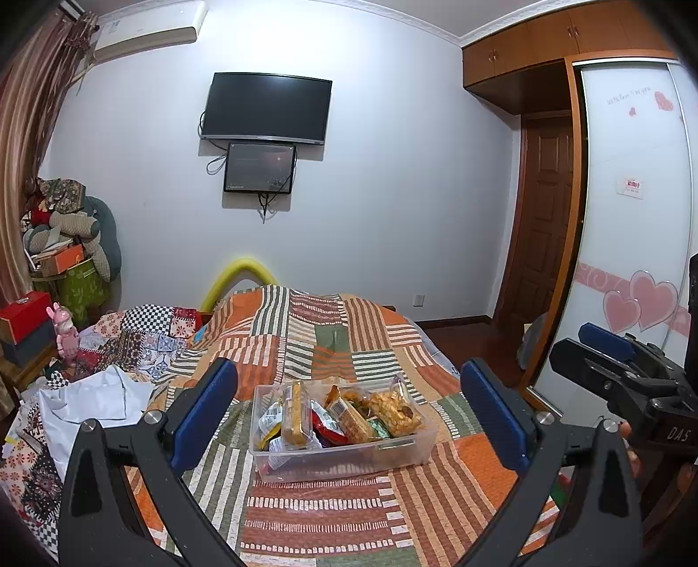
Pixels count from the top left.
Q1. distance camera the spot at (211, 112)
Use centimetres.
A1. ~115.7 centimetres

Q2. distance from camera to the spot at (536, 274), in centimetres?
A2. ~181.2 centimetres

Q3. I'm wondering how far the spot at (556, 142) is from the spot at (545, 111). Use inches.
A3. ~12.6 inches

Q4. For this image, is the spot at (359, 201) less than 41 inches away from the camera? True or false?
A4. False

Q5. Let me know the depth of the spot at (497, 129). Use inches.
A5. ~71.7 inches

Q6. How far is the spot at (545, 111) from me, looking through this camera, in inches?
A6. ~58.1 inches

